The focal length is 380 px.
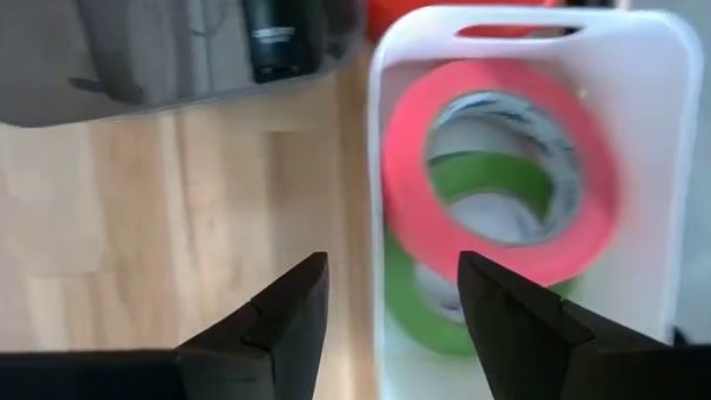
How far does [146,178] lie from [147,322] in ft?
0.287

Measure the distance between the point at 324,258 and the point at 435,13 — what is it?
0.321ft

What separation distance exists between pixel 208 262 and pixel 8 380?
0.197 m

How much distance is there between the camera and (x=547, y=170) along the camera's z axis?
211mm

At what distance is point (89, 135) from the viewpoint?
205mm

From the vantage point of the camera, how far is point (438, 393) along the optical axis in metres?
0.206

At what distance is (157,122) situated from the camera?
0.680 feet

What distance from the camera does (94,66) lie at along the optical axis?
0.198 m

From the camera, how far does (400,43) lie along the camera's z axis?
15.6cm

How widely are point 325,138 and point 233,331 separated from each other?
167 millimetres

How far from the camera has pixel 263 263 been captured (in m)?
0.228

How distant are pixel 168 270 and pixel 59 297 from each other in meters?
0.062

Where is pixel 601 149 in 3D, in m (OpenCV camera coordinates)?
(0.127, -0.026, 0.191)

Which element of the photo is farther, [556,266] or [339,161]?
[339,161]

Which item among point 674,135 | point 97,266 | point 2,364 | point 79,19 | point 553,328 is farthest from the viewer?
point 97,266

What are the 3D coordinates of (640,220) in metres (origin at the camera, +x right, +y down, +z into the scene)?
(0.142, 0.010, 0.183)

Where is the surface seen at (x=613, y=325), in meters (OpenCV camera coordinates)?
(0.045, 0.022, 0.063)

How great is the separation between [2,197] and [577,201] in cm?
30.6

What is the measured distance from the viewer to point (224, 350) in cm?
5.7

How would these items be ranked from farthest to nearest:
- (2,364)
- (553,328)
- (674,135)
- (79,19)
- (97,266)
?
(97,266) > (79,19) > (674,135) > (553,328) > (2,364)

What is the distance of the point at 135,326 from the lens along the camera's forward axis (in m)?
0.226

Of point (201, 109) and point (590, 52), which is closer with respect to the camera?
point (590, 52)

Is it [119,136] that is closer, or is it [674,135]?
[674,135]
